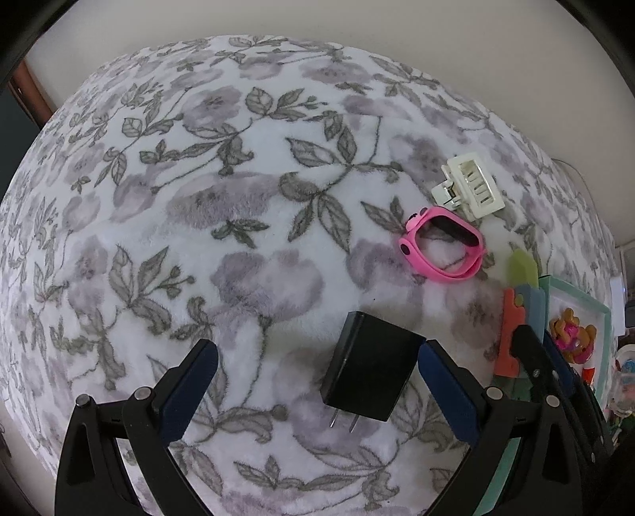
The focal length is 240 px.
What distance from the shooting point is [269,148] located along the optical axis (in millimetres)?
167

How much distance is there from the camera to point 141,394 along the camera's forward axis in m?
0.062

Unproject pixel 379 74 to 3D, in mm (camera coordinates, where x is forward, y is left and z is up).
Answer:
(205, -72, 228)

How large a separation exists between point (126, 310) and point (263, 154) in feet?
0.499

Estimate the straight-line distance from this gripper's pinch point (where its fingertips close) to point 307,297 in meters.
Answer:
0.025

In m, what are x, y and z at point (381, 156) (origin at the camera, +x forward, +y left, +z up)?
(0.173, -0.052, 0.092)

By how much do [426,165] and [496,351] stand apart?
16.1 cm

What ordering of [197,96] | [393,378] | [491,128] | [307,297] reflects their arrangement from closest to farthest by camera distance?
[393,378], [307,297], [197,96], [491,128]

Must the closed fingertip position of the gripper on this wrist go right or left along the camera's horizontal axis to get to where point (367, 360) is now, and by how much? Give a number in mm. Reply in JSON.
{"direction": "right", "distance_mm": 25}

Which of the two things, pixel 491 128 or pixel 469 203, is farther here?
pixel 491 128

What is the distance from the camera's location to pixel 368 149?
0.174 m

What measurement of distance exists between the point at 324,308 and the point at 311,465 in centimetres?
10.4

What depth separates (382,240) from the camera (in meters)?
0.156

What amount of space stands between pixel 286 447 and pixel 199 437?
0.056 m

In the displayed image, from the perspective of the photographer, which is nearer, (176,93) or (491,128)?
(176,93)

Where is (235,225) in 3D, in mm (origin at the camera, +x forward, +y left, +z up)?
(151, 53, 31)

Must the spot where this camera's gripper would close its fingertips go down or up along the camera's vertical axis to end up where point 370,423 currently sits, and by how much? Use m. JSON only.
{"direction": "down", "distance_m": 0.059}

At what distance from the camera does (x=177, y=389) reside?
0.070 m

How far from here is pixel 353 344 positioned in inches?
4.48

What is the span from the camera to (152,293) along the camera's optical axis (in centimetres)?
13.5

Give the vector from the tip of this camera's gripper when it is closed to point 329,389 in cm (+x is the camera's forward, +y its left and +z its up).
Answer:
(-1.9, -0.7, -2.3)

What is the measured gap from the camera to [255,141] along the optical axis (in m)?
0.168

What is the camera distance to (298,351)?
0.137 metres

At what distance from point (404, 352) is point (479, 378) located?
90mm

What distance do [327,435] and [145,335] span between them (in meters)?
0.133

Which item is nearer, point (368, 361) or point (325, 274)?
point (368, 361)

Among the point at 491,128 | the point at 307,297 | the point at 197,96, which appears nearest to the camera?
the point at 307,297
